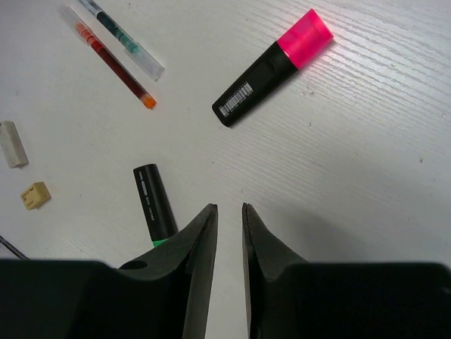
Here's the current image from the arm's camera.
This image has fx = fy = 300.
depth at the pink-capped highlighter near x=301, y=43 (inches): 8
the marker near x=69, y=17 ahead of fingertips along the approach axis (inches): 9
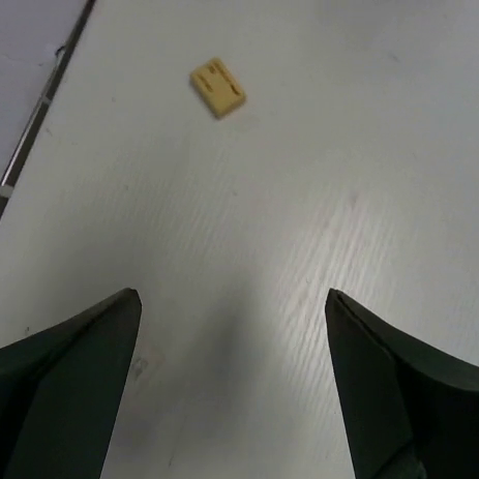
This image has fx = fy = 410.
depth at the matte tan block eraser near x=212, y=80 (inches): 10
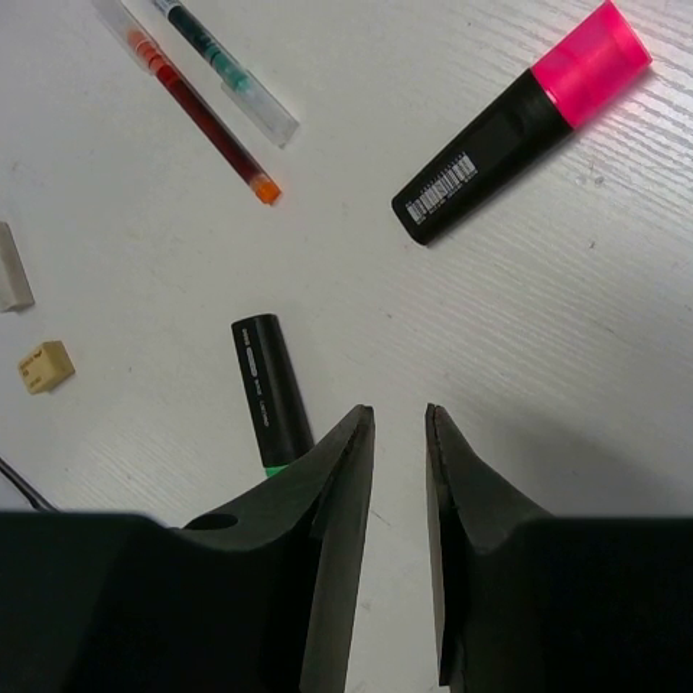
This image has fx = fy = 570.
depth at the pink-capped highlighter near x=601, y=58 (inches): 7
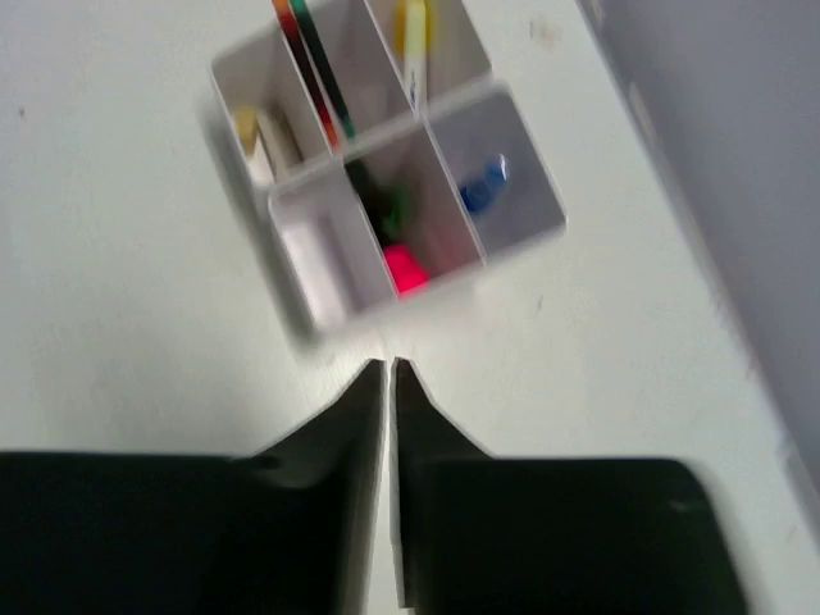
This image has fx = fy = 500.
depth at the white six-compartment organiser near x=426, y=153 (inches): 12
